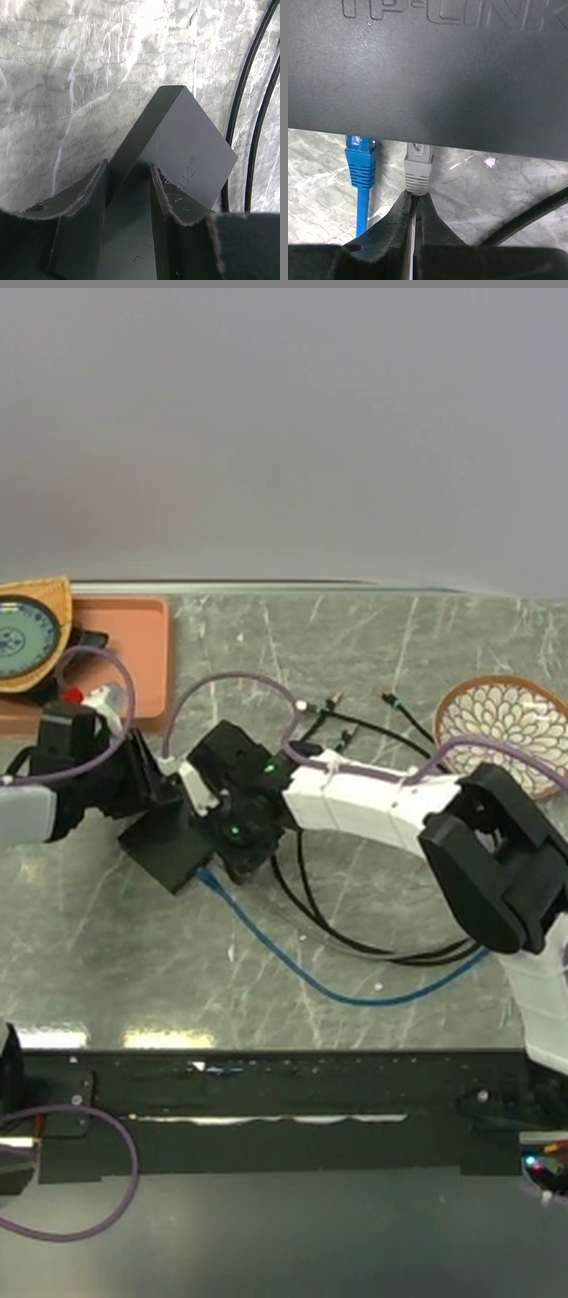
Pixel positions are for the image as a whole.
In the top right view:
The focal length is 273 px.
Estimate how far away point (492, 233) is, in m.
0.158
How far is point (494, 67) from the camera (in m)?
0.094
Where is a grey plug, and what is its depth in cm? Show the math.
Pixel: (418, 169)
Endpoints: (404, 167), (430, 172)
Size in the image = √((430 − 404)² + (172 − 167)²) = 26 px
True size ≈ 1.3 cm
Distance = focal length × true size / size in the image = 273 × 1.3 / 26 = 13.7 cm
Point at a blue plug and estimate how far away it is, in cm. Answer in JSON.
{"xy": [362, 162], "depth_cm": 13.3}
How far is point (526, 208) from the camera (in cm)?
14.6
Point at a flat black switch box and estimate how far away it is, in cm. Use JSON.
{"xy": [434, 69], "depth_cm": 9.7}
